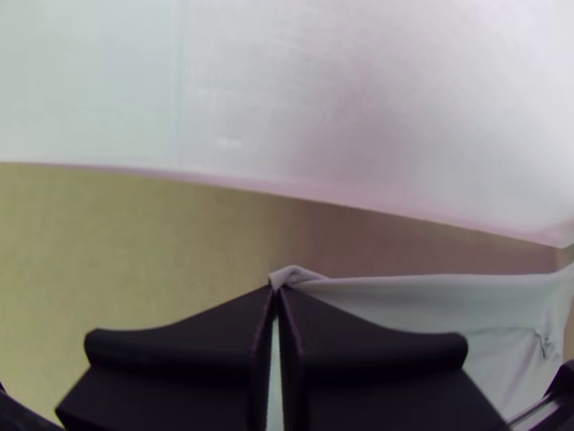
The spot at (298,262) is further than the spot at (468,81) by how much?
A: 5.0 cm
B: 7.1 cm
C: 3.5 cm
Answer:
B
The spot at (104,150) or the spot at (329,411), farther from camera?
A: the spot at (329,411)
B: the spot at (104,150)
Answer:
B
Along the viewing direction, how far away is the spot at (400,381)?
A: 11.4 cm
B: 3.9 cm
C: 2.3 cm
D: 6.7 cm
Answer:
B
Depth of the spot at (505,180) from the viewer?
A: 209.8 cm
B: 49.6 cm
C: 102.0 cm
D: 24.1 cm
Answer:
D
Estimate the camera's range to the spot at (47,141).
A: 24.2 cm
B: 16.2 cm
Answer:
B
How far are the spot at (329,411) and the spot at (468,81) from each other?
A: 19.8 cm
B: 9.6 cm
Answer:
A
